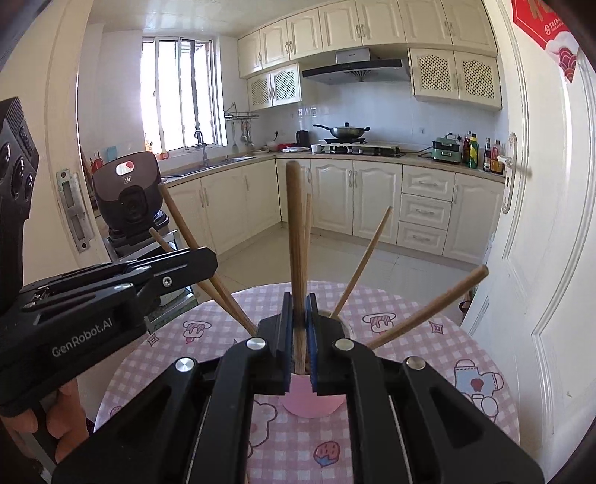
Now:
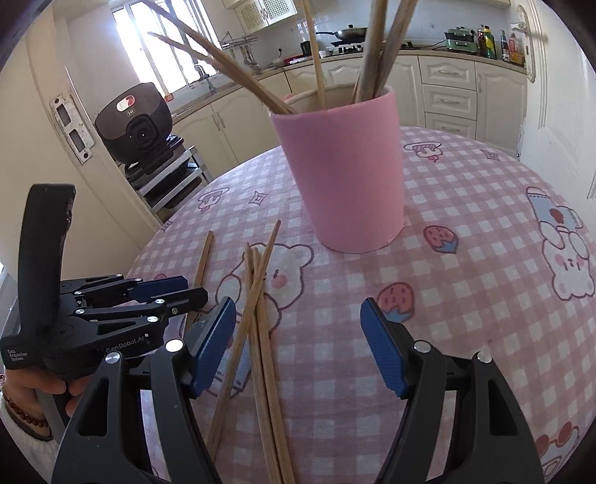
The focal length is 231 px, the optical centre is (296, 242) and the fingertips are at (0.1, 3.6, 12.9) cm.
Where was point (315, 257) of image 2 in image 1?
[278, 415]
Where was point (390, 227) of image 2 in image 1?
[332, 403]
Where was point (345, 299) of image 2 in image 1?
[295, 447]
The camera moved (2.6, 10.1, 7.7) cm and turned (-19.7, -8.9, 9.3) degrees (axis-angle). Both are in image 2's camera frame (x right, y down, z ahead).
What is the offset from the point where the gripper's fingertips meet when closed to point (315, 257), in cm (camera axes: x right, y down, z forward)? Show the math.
Same point in image 1: (278, 415)
Lens distortion: too large to triangulate
Depth ≈ 17.9 cm
Right of the camera = (x - centre x) × depth / focal length = (315 - 296) × 17.9 / 231 = 1.5 cm
Down from the camera = (y - centre y) × depth / focal length = (257 - 242) × 17.9 / 231 = 1.2 cm
Offset = (right, down, depth) - fingertips = (1.5, 1.2, 17.9) - (0.1, 3.6, 12.9) = (1.4, -2.4, 5.0) cm
Between the fingers? no
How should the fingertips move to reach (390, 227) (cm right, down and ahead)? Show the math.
Same point in image 1: (332, 403)
Lens distortion: too large to triangulate
Depth ≈ 15.7 cm
Right of the camera ≈ 6.8 cm
Down from the camera ≈ -1.1 cm
Offset = (right, down, depth) - fingertips = (6.8, -1.1, 15.7) - (0.1, 3.6, 12.9) = (6.7, -4.7, 2.8) cm
Between the fingers? no
